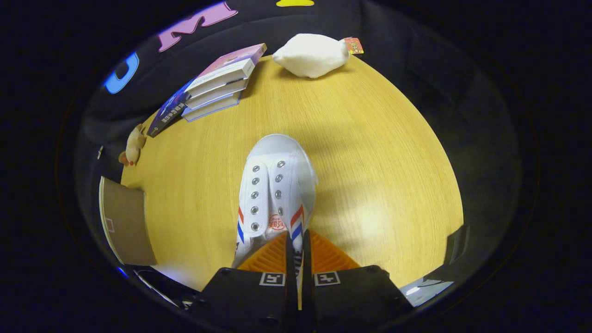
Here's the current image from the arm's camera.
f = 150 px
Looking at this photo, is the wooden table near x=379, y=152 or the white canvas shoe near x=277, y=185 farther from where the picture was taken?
The wooden table.
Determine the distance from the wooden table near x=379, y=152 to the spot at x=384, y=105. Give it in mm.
125 millimetres.
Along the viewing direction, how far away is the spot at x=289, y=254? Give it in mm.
98 millimetres.
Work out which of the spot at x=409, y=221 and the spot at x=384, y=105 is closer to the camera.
The spot at x=409, y=221.
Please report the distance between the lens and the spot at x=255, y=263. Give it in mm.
82 millimetres.
